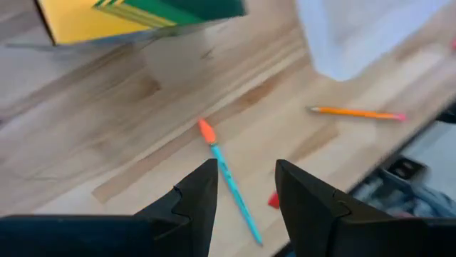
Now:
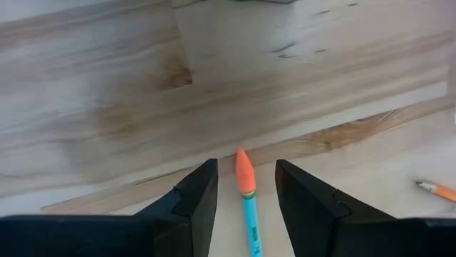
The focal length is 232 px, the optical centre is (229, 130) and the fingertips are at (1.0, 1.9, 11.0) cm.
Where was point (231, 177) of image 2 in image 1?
[200, 137]
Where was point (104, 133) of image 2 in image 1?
[117, 133]
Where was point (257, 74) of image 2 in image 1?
[197, 72]
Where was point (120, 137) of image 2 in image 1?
[127, 133]
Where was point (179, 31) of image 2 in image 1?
[146, 61]
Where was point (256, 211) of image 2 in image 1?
[221, 153]
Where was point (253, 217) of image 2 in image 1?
[220, 157]
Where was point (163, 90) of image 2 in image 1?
[145, 97]
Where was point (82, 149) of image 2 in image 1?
[107, 147]
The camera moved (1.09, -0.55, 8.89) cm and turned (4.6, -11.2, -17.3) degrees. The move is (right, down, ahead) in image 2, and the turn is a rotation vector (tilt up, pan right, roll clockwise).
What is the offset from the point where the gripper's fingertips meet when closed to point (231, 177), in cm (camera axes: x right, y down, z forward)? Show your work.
In image 1: (200, 137)
Lens distortion: small
With the camera's turn undone = (200, 137) rotated by (-4.6, 11.2, 17.3) degrees = (241, 153)
Disparity in y = 153 - 177 = -24 px
Pixels from centre = 153 - 130 = 23 px
Depth = (focal length × move down - pixels from centre × move ahead) / disparity = (232 × (-0.55) - 23 × 8.89) / (-24) = (-127.6 - 204.47) / (-24) = -332.07 / (-24) = 13.8 cm
Right of the camera = (x - centre x) × depth / focal length = (231 - 229) × 13.8 / 232 = 0.1 cm
Down from the camera = (y - centre y) × depth / focal length = (177 - 130) × 13.8 / 232 = 2.8 cm
From the fingertips = (right, down, depth) - fingertips = (0.1, 2.8, 13.8) - (1.0, 1.9, 11.0) = (-0.9, 0.9, 2.8) cm
If I closed now, would that point be between the fingertips? no
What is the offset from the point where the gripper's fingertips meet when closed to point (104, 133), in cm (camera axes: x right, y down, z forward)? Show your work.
In image 1: (117, 133)
Lens distortion: small
With the camera's turn undone = (117, 133) rotated by (-4.6, 11.2, 17.3) degrees = (169, 126)
Disparity in x = 169 - 104 = 65 px
Pixels from centre = 169 - 229 = -60 px
Depth = (focal length × move right - pixels from centre × move ahead) / disparity = (232 × 1.09 - (-60) × 8.89) / 65 = (252.88 - (-533.4)) / 65 = 786.28 / 65 = 12.1 cm
Right of the camera = (x - centre x) × depth / focal length = (104 - 229) × 12.1 / 232 = -6.5 cm
Down from the camera = (y - centre y) × depth / focal length = (133 - 130) × 12.1 / 232 = 0.2 cm
From the fingertips = (right, down, depth) - fingertips = (-6.5, 0.2, 12.1) - (1.0, 1.9, 11.0) = (-7.5, -1.7, 1.1) cm
If I closed now, would that point be between the fingertips? no
